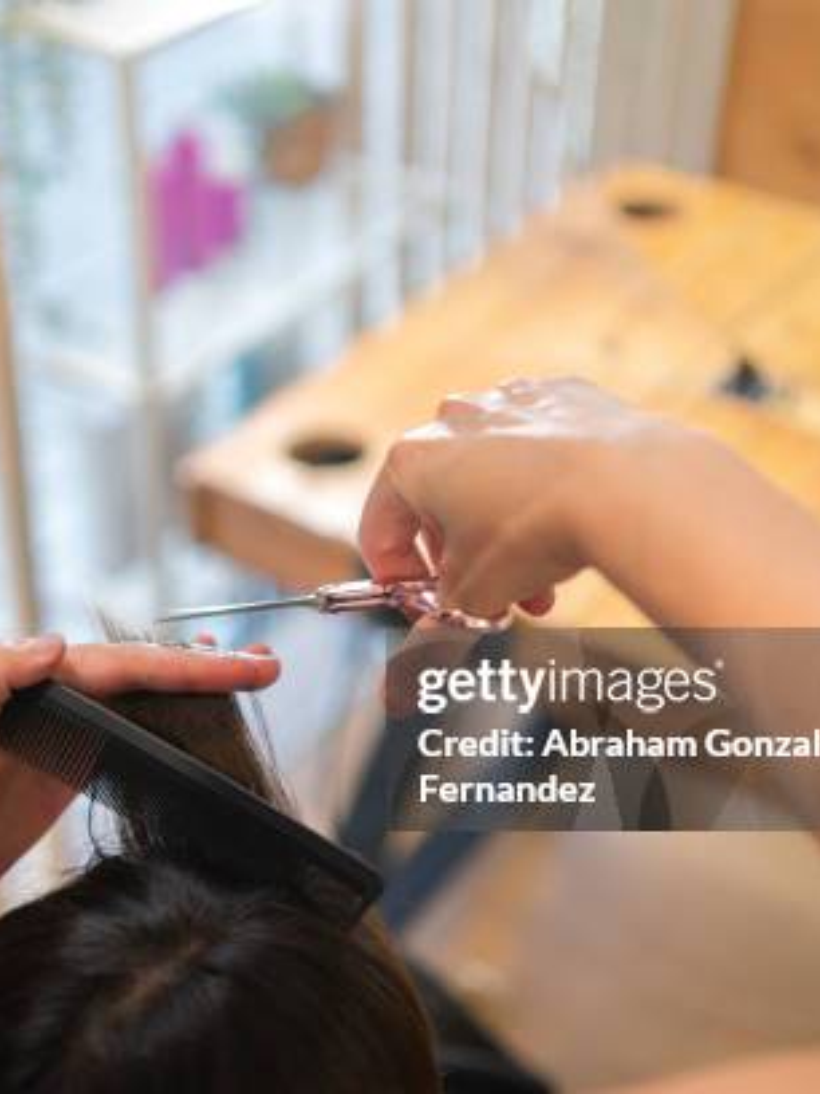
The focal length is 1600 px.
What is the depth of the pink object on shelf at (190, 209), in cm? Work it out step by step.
Endpoints: (190, 127), (200, 271)
Actual span ≈ 15.8 cm
Span in pixels = √((200 - 190)² + (271 - 127)²) = 144 px
Depth = focal length · actual span / span in pixels = 1600 · 15.8 / 144 = 175.6 cm
